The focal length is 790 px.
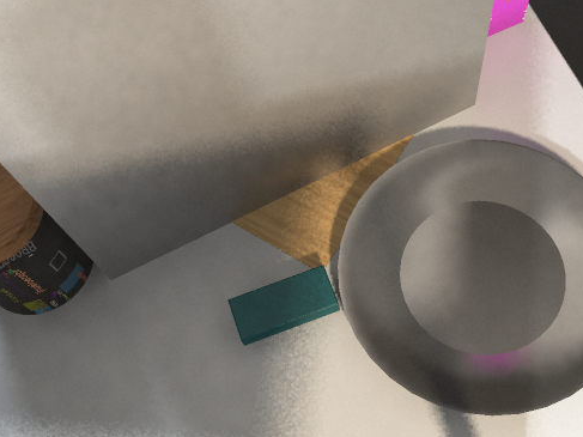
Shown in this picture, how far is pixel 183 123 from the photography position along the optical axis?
1.567 ft

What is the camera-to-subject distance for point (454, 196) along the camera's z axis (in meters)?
0.590

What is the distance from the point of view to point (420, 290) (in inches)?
22.21

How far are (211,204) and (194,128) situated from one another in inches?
3.82

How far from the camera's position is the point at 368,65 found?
1.682 ft

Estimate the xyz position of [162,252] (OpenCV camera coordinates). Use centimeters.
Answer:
(-9.7, 2.5, 60.0)

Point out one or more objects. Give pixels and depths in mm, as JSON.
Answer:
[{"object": "block", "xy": [284, 305], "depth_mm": 559}, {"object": "plate", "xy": [486, 277], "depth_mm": 563}]

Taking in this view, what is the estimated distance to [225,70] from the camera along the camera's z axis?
17.81 inches

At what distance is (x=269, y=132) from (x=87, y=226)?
13.5cm

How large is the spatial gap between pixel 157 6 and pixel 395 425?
314 mm

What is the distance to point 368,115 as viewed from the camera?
1.860 ft

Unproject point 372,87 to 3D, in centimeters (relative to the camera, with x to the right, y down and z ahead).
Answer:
(5.6, -8.9, 53.9)

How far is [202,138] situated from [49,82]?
12.0 centimetres

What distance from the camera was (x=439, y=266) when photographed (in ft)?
1.870

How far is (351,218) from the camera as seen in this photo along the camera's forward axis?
22.73 inches
